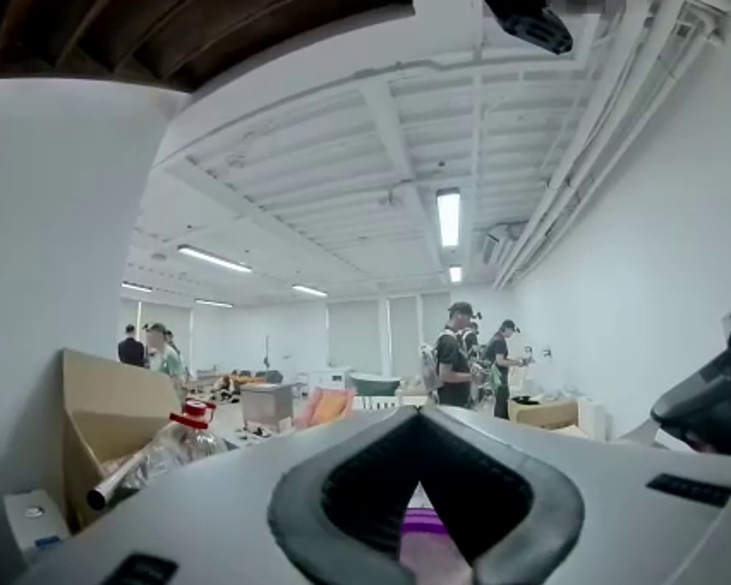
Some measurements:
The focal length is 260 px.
lens-to-spot at (397, 359) distance	5.03 m
3D distance between the spot at (572, 407) and the spot at (210, 314)	6.43 m
measured depth of the spot at (572, 407)	2.03 m
distance camera to the spot at (613, 393)	1.59 m
